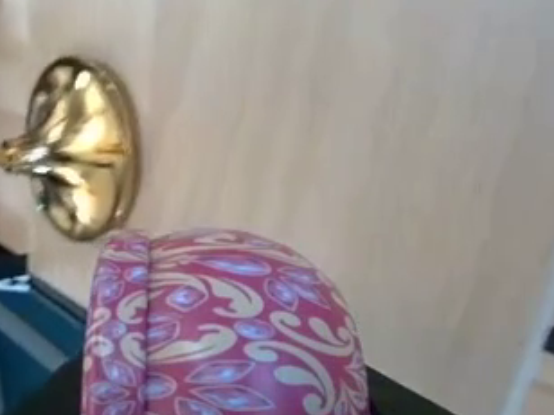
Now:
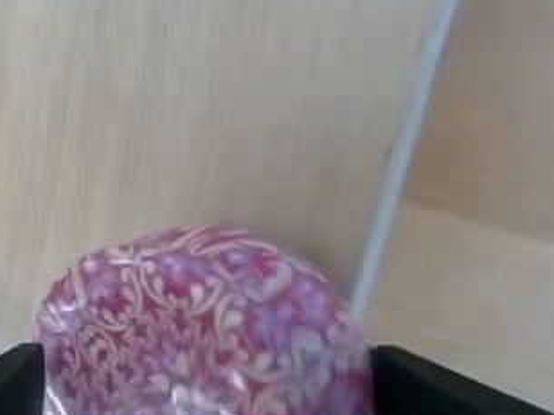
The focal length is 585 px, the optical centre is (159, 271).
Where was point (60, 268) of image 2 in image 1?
[239, 202]
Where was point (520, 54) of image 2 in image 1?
out of view
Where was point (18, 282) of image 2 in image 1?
[197, 222]
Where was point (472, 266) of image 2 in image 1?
out of view
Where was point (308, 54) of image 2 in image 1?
out of view
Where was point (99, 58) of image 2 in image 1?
out of view
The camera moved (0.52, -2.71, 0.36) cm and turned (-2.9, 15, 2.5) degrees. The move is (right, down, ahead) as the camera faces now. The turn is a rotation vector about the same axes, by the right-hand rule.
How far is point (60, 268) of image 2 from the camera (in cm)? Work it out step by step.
In image 1: (239, 202)
Lens distortion: small
Corrected for the turn = (239, 202) rotated by (2.9, -15, -2.5) degrees = (81, 172)
Parallax in y = 172 − 268 = -96 px
Pixels from centre = 172 − 271 = -99 px
Depth = (focal length × move down − pixels from centre × move ahead) ÷ parallax = (585 × (-2.71) − (-99) × 0.36) ÷ (-96) = (-1585.35 − (-35.64)) ÷ (-96) = -1549.71 ÷ (-96) = 16.1 cm
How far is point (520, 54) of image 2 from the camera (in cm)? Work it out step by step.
In image 1: out of view, so can't triangulate
Estimated depth ≈ 20.8 cm
